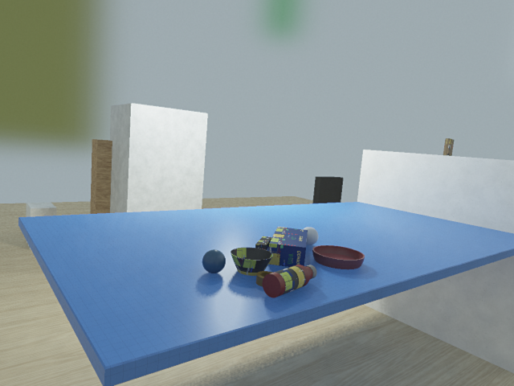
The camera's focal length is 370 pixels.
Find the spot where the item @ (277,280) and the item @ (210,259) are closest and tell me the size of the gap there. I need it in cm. 12 cm.
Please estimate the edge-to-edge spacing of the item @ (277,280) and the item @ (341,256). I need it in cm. 12 cm.
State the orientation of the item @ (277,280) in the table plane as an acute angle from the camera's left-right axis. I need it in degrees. 48 deg.
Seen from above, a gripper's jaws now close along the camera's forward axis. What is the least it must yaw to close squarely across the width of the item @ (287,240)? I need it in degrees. 81 deg.
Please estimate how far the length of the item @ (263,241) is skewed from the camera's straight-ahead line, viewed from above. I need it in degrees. 12 deg.
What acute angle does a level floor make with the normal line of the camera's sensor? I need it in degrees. 7 deg.
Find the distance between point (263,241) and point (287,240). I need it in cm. 13 cm.
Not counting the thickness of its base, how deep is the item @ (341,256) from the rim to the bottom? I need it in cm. 2 cm.
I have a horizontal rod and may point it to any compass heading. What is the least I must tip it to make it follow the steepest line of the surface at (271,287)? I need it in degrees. 90 deg.
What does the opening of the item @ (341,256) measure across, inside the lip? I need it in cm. 13 cm.
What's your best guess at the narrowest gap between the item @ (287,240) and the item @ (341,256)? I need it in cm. 2 cm.
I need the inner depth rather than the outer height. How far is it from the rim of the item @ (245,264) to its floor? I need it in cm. 4 cm.
